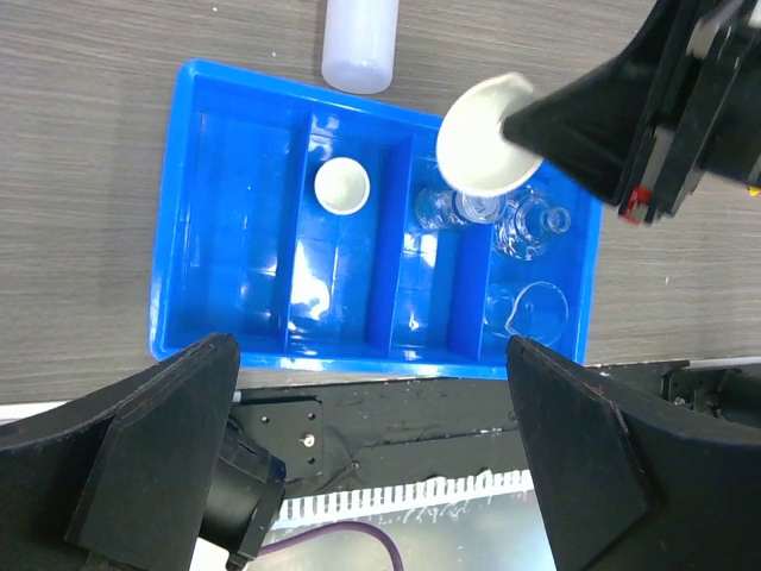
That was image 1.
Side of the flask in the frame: right.
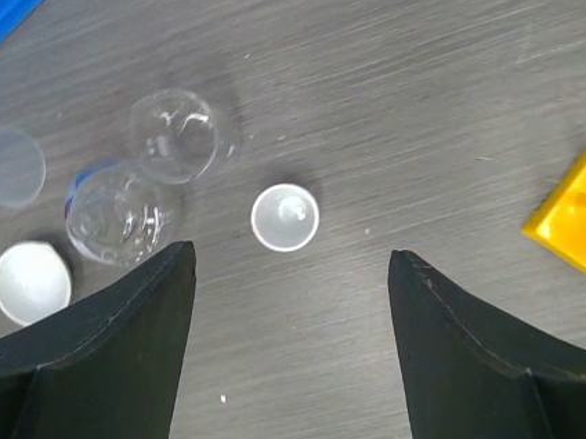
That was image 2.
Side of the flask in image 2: left.
